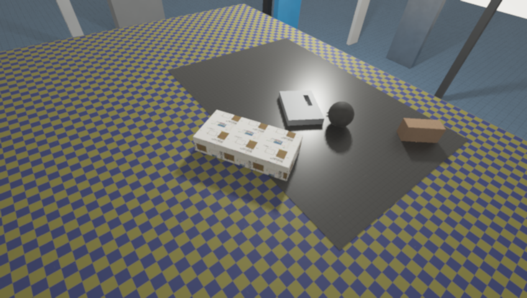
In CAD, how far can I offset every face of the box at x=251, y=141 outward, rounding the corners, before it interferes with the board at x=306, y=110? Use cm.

6

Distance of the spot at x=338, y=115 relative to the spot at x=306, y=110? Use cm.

8

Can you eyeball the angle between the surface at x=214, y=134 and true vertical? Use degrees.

90

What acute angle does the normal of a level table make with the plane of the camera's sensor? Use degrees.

45

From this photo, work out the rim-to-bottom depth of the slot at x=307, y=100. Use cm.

1

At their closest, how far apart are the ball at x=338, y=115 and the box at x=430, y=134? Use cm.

10

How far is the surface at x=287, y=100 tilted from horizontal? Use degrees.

0

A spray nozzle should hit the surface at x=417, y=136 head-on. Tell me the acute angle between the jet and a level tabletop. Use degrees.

0

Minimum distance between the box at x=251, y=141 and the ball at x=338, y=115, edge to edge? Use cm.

10

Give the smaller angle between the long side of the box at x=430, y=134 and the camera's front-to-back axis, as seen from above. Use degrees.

89

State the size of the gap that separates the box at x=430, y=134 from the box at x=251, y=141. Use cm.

23

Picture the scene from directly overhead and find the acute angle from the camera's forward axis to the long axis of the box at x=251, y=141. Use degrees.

71

